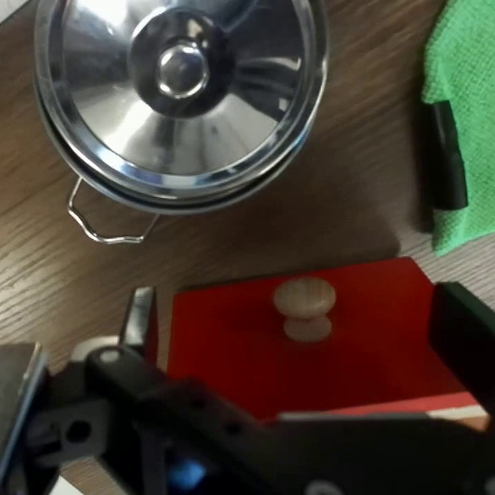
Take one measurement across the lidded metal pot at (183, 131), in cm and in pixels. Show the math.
True span ≈ 10.8 cm
Edge pixels: (43, 122), (313, 122)
Span in pixels = 313 − 43 = 270 px
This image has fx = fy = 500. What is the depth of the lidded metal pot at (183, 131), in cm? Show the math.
Distance from the camera = focal length × true span / span in pixels = 500 × 10.8 / 270 = 20.0 cm
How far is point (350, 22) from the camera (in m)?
0.192
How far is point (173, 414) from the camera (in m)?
0.087
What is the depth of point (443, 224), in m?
0.221
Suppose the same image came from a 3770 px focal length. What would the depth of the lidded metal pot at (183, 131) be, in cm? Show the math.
Distance from the camera = focal length × true span / span in pixels = 3770 × 10.8 / 270 = 150.8 cm
